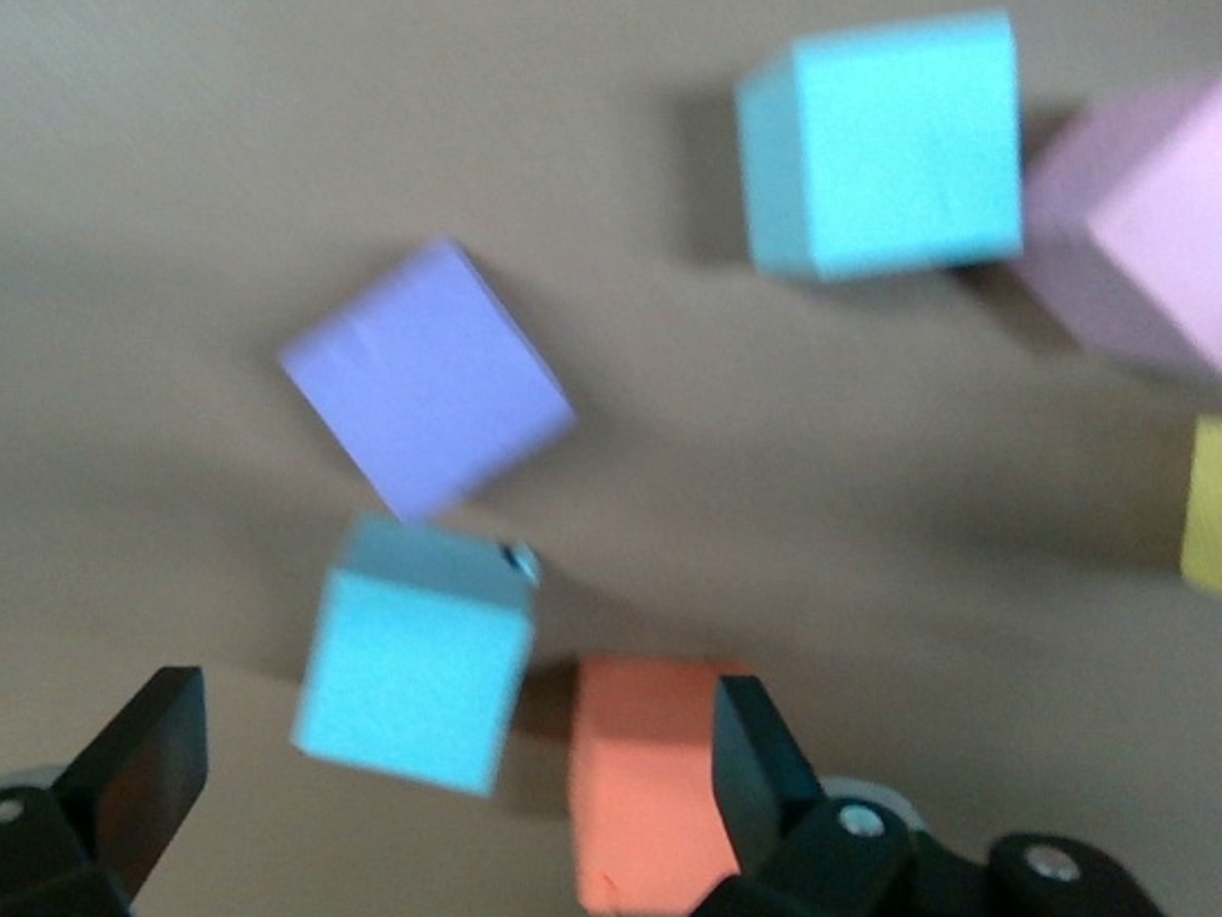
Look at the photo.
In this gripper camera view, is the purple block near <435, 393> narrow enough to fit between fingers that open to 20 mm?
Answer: No.
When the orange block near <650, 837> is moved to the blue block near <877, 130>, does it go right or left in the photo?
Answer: Right.
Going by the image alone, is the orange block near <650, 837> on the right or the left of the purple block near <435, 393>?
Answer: Right.
